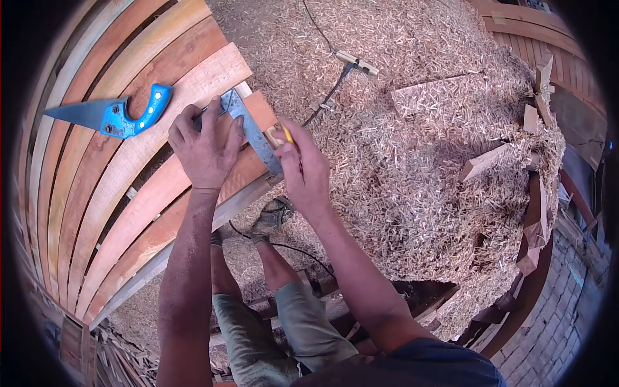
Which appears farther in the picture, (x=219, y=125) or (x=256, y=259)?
(x=256, y=259)

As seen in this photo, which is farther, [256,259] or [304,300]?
[256,259]

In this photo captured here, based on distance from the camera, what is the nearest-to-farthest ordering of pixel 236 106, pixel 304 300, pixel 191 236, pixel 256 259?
pixel 191 236
pixel 236 106
pixel 304 300
pixel 256 259

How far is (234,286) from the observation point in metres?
0.632

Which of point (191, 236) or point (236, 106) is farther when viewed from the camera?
point (236, 106)

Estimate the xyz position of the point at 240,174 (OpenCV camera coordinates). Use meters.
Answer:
(-0.165, -0.053, 0.409)

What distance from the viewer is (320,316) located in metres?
0.508

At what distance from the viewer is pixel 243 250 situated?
3.143 ft

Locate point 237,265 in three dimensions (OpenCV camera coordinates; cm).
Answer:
(-41.9, 35.9, 96.5)

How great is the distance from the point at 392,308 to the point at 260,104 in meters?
0.431

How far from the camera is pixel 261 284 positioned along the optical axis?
39.65 inches

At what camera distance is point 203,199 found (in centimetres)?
28.7

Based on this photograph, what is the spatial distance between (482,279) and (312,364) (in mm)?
678

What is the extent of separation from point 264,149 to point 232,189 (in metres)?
0.127

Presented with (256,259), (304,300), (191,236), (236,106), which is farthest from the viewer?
(256,259)

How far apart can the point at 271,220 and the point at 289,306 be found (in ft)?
1.224

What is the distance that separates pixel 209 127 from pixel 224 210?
0.214 metres

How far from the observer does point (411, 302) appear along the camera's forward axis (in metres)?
0.647

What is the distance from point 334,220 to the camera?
323 millimetres

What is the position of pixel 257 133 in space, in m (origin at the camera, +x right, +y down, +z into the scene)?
(-0.105, -0.118, 0.335)

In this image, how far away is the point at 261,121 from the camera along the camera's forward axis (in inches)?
12.88

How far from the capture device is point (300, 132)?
0.277 meters

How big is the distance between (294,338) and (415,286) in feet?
1.894
